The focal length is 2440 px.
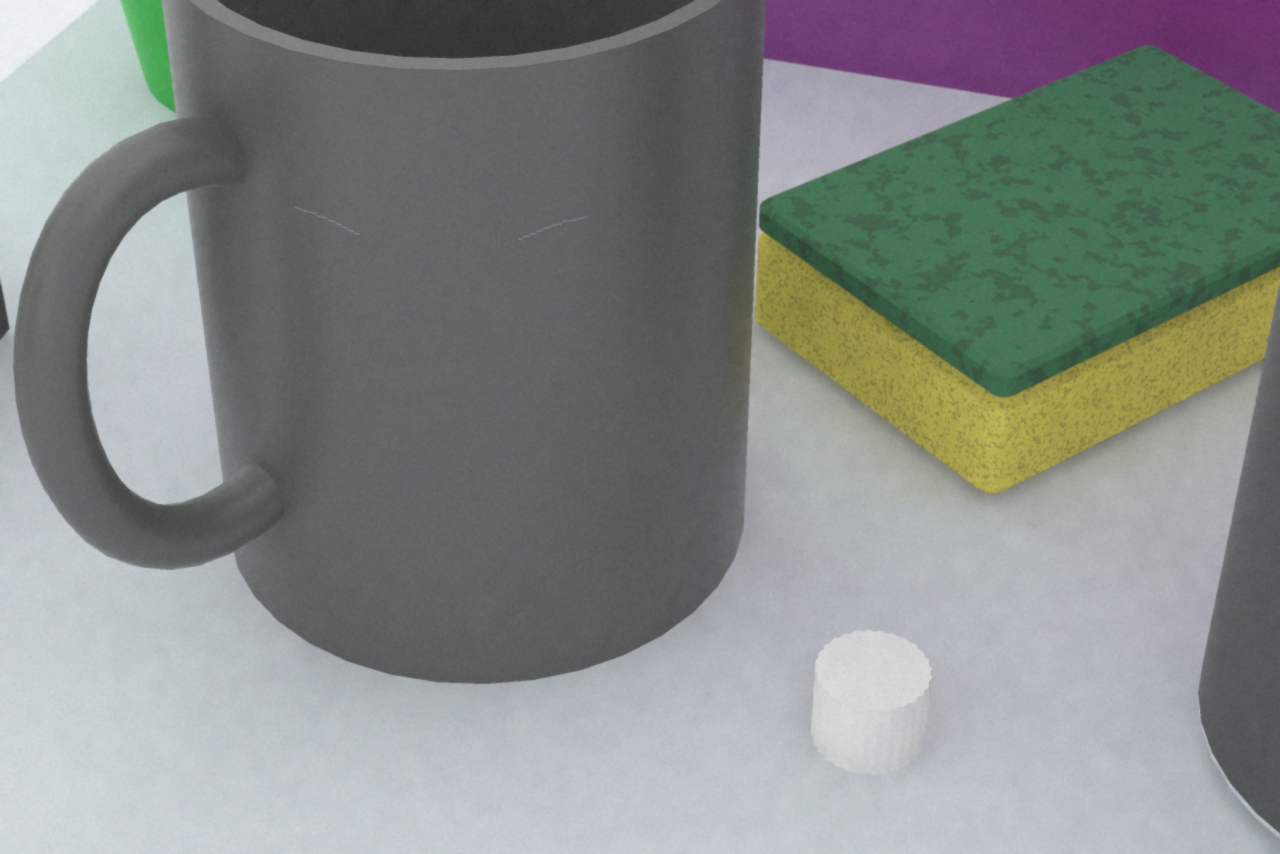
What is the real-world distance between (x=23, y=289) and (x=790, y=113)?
0.752 feet

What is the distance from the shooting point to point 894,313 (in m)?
0.42

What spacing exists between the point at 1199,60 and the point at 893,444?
0.13 meters

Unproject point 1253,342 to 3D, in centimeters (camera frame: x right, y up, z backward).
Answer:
(11.1, 1.5, -44.1)

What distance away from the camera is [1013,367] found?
1.315 ft

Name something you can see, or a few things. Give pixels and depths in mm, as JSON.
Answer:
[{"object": "mug", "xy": [437, 320], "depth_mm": 338}, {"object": "cap", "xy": [870, 702], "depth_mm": 359}]

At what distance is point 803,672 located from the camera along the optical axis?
1.257ft

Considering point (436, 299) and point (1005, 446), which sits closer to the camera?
point (436, 299)

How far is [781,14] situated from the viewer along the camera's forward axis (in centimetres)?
53.0

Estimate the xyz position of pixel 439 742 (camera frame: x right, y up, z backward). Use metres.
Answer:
(-0.030, -0.048, -0.370)

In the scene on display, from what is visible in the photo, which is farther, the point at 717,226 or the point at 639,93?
the point at 717,226

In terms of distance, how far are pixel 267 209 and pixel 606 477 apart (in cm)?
6.5

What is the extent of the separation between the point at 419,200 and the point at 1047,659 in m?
0.13

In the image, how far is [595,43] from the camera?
0.32 meters

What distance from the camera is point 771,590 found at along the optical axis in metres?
0.40

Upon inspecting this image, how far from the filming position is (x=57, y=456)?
0.34 m

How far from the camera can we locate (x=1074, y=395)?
16.31 inches

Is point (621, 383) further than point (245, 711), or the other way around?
point (245, 711)
